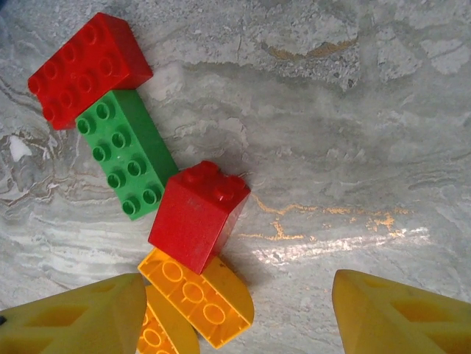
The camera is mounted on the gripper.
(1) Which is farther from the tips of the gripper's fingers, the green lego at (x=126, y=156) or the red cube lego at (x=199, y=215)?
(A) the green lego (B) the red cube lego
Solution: (A) the green lego
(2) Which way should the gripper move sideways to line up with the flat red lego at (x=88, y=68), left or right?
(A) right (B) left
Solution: (B) left
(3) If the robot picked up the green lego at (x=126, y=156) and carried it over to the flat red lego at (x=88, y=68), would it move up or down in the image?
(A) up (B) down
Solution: (A) up
